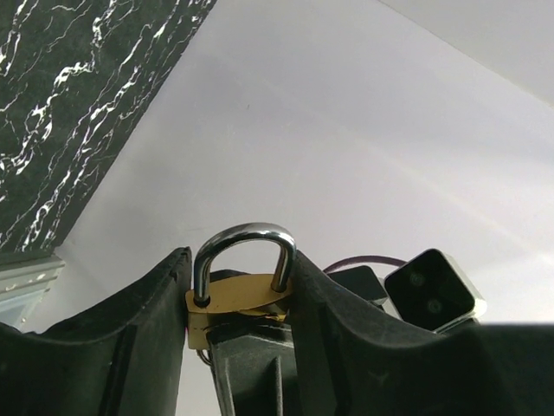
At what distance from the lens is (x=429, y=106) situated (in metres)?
0.71

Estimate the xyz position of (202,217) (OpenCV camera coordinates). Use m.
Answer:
(-0.140, 0.017, 0.696)

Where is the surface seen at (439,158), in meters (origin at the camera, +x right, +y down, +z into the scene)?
(0.292, -0.090, 0.705)

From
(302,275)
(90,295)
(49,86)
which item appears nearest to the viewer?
(302,275)

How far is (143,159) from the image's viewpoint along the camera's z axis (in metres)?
0.70

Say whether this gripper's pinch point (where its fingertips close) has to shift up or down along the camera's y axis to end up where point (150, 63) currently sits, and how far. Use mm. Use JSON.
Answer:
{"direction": "up", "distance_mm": 252}

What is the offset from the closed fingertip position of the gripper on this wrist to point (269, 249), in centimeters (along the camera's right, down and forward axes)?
(0.1, 5.7, 54.6)

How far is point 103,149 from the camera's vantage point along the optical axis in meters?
0.61

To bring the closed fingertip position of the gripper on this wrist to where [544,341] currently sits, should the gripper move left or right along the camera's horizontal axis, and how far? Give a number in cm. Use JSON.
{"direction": "right", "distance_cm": 3.9}

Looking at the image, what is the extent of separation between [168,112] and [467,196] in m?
0.57

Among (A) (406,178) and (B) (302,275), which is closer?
(B) (302,275)

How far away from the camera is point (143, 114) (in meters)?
0.67

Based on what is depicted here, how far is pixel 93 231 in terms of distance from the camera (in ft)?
2.27

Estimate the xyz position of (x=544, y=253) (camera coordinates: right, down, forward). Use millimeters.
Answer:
(466, 80, 693)

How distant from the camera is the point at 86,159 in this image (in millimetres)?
575

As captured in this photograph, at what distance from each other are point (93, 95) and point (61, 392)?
0.54 meters

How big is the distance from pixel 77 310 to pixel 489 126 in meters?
0.84

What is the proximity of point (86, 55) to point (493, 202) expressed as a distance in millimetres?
693

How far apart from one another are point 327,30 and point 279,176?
289 mm

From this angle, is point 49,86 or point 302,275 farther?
point 49,86

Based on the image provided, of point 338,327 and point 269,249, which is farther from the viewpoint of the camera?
point 269,249

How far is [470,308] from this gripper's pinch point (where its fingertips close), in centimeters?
14.5

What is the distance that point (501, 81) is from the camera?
709 millimetres

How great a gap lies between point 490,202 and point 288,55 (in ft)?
1.48

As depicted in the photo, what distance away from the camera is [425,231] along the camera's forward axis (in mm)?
699

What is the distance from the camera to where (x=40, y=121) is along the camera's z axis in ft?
1.41

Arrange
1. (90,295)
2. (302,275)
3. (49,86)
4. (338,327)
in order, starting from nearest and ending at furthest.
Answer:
(338,327) → (302,275) → (49,86) → (90,295)
